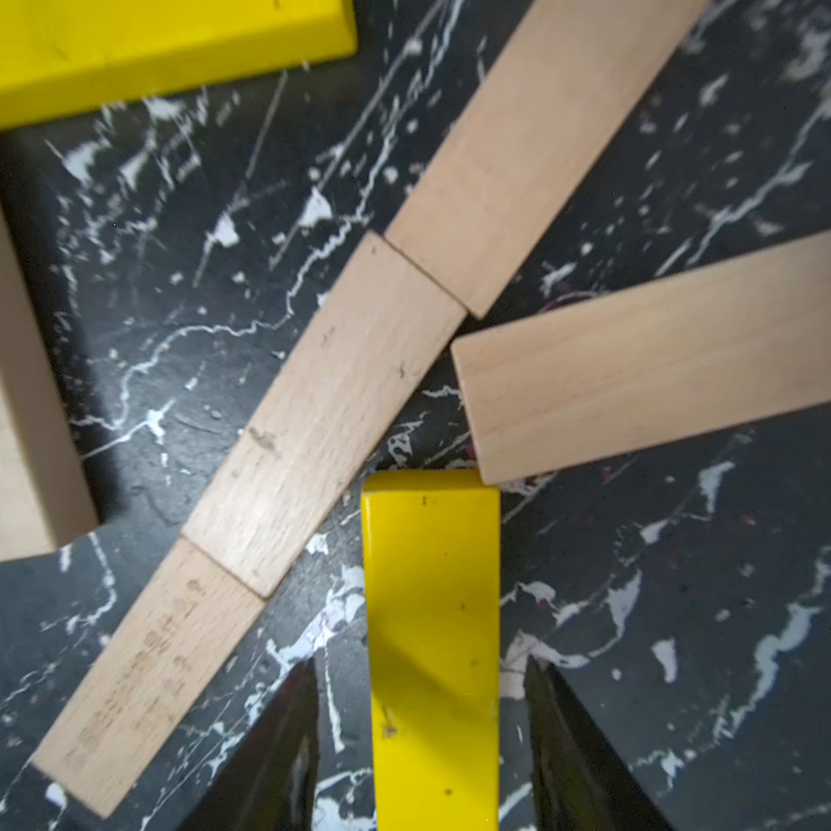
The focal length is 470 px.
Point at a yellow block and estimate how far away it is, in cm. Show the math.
Position in the image: (431, 575)
Edge pixels: (368, 649), (499, 649)
Size in pixels = 499 - 368 = 131 px
Physical size ≈ 2.7 cm
Distance from the camera = focal length · physical size / size in pixels = 470 · 2.7 / 131 = 9.7 cm
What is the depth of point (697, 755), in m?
0.12
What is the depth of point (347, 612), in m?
0.12
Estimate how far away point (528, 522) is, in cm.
11.3
